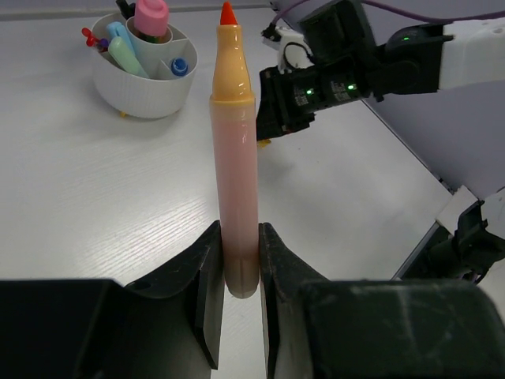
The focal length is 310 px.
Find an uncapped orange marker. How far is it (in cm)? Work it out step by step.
Position in the image: (234, 157)
Edge pixels: (213, 150), (256, 149)
Apparent size = √((256 − 213)² + (150 − 149)²) = 43 px
Physical size ≈ 1.4 cm
Distance from the camera = focal length × physical size ÷ apparent size = 310 × 1.4 ÷ 43 = 10.1 cm
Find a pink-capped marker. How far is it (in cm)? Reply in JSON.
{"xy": [150, 16], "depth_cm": 39.2}
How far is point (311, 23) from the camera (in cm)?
35.1
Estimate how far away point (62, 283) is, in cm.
3.5
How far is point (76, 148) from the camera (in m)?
0.418
